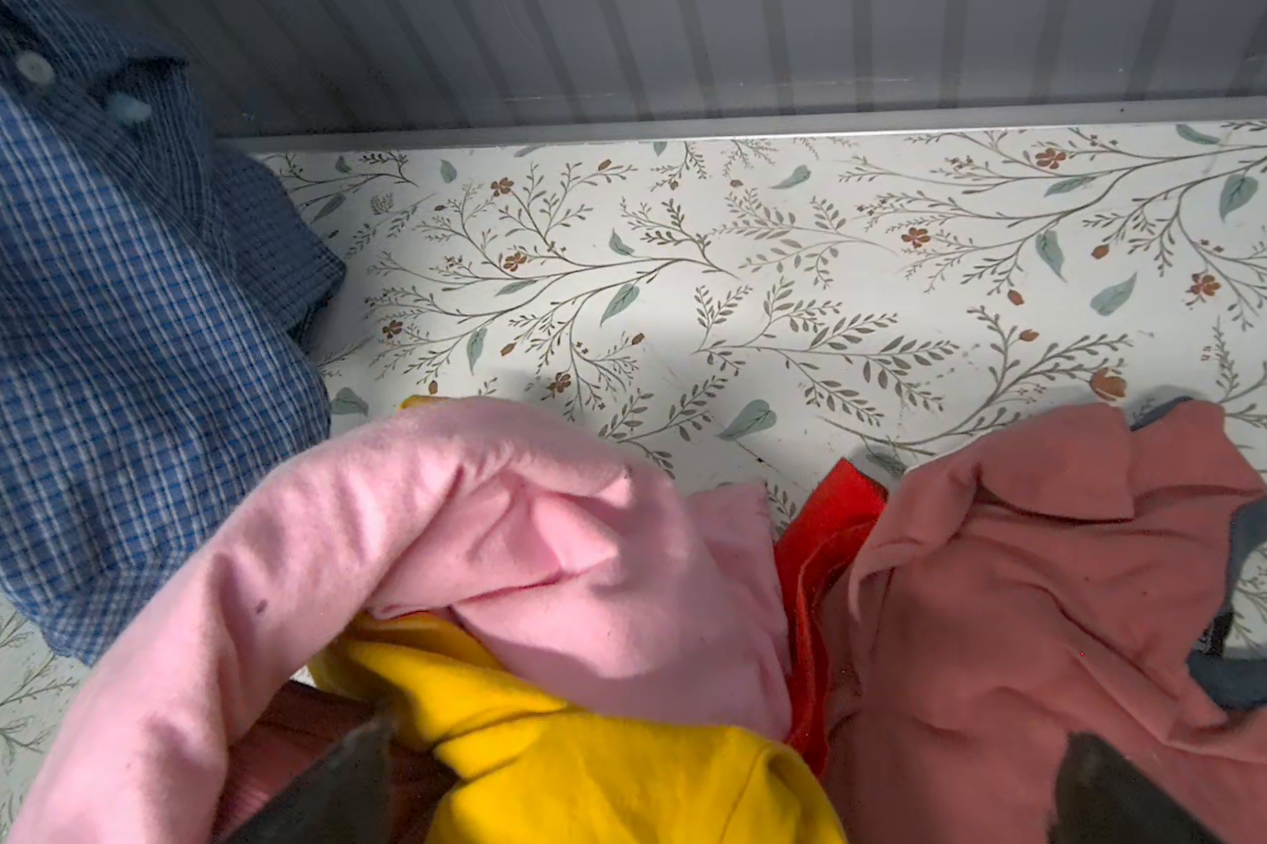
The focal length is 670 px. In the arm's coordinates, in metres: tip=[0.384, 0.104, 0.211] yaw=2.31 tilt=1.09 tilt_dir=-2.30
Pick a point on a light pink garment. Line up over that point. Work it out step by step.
Light pink garment: at (474, 510)
Going straight down, the gripper lands at: (786, 814)
Offset right in the image ≈ -0.089 m
Offset up in the image ≈ 0.076 m
Image right, in the arm's axes = (cos(yaw), sin(yaw)) = (cos(2.31), sin(2.31)) = (-0.674, 0.739)
Image up, in the arm's axes = (-sin(yaw), cos(yaw)) = (-0.739, -0.674)
Move = offset right × image right + offset up × image up = -0.089 × (-0.674, 0.739) + 0.076 × (-0.739, -0.674) = (0.004, -0.117) m
Goal = tip + move = (0.384, 0.104) + (0.004, -0.117) = (0.388, -0.013) m
Length of the move = √(0.004² + (-0.117)²) = 0.117 m
Lined up before moving (within 0.02 m)? 0.117 ≥ 0.02, so no
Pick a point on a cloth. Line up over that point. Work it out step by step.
Cloth: at (61, 272)
Going straight down, the gripper lands at: (786, 814)
Offset right in the image ≈ -0.305 m
Offset up in the image ≈ 0.198 m
Image right, in the arm's axes = (cos(yaw), sin(yaw)) = (cos(2.31), sin(2.31)) = (-0.674, 0.739)
Image up, in the arm's axes = (-sin(yaw), cos(yaw)) = (-0.739, -0.674)
Move = offset right × image right + offset up × image up = -0.305 × (-0.674, 0.739) + 0.198 × (-0.739, -0.674) = (0.059, -0.359) m
Goal = tip + move = (0.384, 0.104) + (0.059, -0.359) = (0.443, -0.255) m
Length of the move = √(0.059² + (-0.359)²) = 0.364 m
Lined up before moving (within 0.02 m)? 0.364 ≥ 0.02, so no
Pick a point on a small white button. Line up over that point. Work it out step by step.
Small white button: at (34, 64)
Going straight down, the gripper lands at: (786, 814)
Offset right in the image ≈ -0.318 m
Offset up in the image ≈ 0.279 m
Image right, in the arm's axes = (cos(yaw), sin(yaw)) = (cos(2.31), sin(2.31)) = (-0.674, 0.739)
Image up, in the arm's axes = (-sin(yaw), cos(yaw)) = (-0.739, -0.674)
Move = offset right × image right + offset up × image up = -0.318 × (-0.674, 0.739) + 0.279 × (-0.739, -0.674) = (0.008, -0.423) m
Goal = tip + move = (0.384, 0.104) + (0.008, -0.423) = (0.392, -0.319) m
Length of the move = √(0.008² + (-0.423)²) = 0.423 m
Lined up before moving (within 0.02 m)? 0.423 ≥ 0.02, so no
